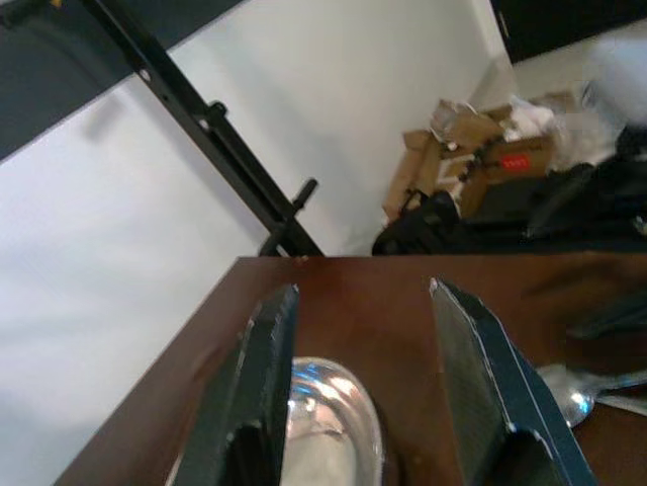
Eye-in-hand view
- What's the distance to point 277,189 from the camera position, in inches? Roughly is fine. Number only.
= 33
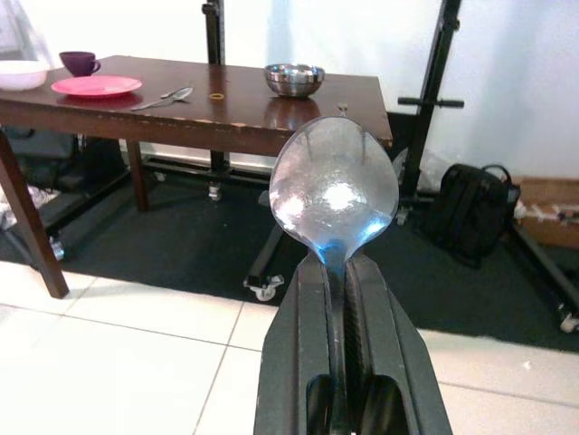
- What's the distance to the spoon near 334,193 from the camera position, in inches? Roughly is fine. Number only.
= 4
